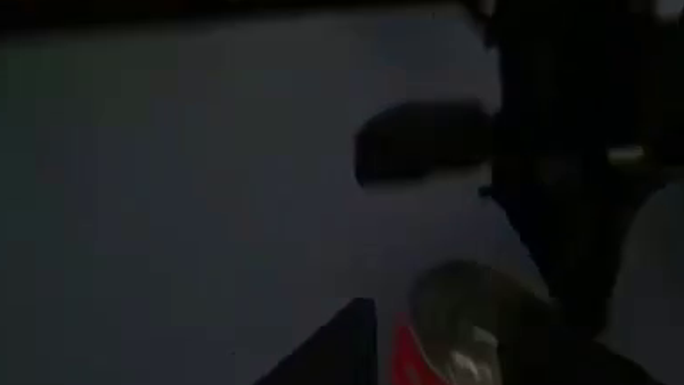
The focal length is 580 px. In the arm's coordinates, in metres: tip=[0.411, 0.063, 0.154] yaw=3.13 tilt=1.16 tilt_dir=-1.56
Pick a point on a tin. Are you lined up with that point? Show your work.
Tin: at (453, 366)
Going straight down, the gripper lands: below the picture
Gap right in the picture ≈ 0.012 m
Gap up in the picture ≈ 0.057 m
Picture right, in the arm's axes = (cos(yaw), sin(yaw)) = (cos(3.13), sin(3.13)) = (-1.000, 0.012)
Picture up, in the arm's axes = (-sin(yaw), cos(yaw)) = (-0.012, -1.000)
Move = gap right * picture right + gap up * picture up = 0.012 * (-1.000, 0.012) + 0.057 * (-0.012, -1.000) = (-0.013, -0.057) m
New position = tip + move = (0.411, 0.063) + (-0.013, -0.057) = (0.398, 0.006) m
Distance to move = sqrt((-0.013)^2 + (-0.057)^2) = 0.058 m
Lined up (within 0.02 m)? 0.058 >= 0.02, so no
